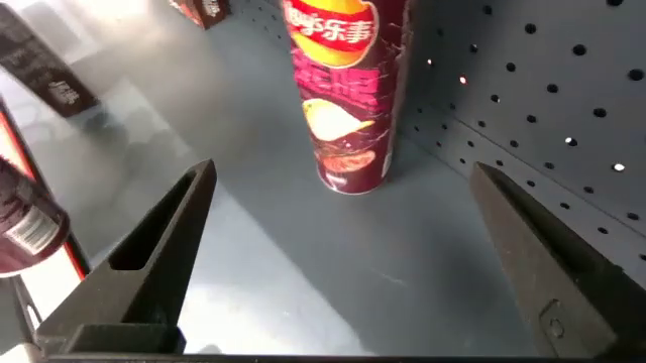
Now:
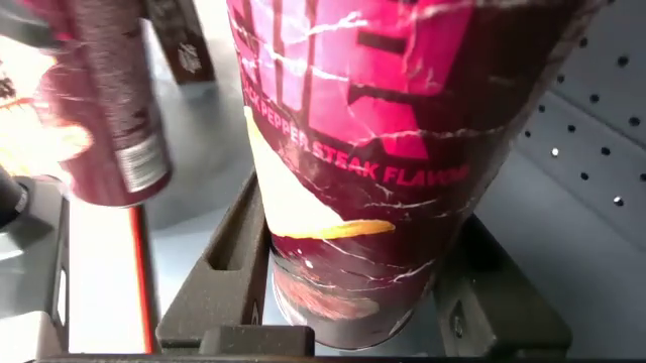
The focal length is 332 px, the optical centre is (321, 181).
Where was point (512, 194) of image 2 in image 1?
hidden
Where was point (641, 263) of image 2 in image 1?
[439, 165]
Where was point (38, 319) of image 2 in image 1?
[22, 349]
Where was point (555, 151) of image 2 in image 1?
hidden
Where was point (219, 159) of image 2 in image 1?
[125, 178]
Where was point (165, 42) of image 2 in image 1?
[31, 86]
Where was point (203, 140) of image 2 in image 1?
[105, 165]
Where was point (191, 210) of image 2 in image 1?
[114, 227]
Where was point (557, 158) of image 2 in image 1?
hidden
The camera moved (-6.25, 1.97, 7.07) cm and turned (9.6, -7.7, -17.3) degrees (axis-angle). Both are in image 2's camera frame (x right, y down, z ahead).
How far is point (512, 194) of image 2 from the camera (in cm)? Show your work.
In image 1: hidden, so can't triangulate
Depth by eye ≈ 24.2 cm
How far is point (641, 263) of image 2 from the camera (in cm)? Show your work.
In image 1: (439, 165)
Lens distortion: small
Without the rotation = (439, 165) rotated by (-9.6, 7.7, 17.3) degrees = (485, 267)
Disparity in x = 485 - 641 = -156 px
Pixels from centre = 485 - 321 = 164 px
Depth = (focal length × move right - pixels from centre × move ahead) / disparity = (332 × (-6.25) - 164 × 7.07) / (-156) = (-2075 - 1159.48) / (-156) = -3234.48 / (-156) = 20.7 cm
